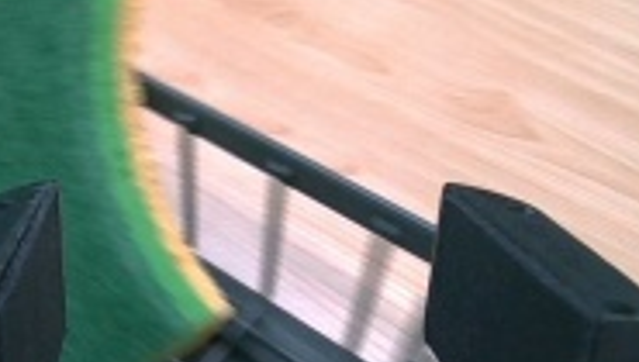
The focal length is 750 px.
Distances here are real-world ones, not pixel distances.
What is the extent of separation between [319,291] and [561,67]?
0.163 metres

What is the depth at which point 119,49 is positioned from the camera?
0.513 ft

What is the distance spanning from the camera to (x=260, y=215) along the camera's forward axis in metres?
0.286

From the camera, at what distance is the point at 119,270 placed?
0.146m

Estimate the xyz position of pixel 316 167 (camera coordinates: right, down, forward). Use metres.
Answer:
(-0.002, -0.003, 0.169)

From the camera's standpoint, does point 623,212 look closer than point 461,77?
Yes

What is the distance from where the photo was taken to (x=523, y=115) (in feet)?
1.100

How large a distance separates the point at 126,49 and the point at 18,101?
0.085ft

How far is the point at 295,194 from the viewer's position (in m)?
0.293

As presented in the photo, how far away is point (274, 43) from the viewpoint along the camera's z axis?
1.148 feet

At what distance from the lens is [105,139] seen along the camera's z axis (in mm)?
150

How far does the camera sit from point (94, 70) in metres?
0.153

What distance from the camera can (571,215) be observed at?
303 millimetres

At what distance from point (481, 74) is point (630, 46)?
7.2cm

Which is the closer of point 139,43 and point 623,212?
point 623,212

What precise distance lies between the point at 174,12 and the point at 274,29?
0.049m

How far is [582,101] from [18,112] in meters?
0.257

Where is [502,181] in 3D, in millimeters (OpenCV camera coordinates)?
(69, 0, 311)

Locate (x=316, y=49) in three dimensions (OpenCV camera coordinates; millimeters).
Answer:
(-3, -60, 350)

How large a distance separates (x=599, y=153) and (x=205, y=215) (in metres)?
0.161
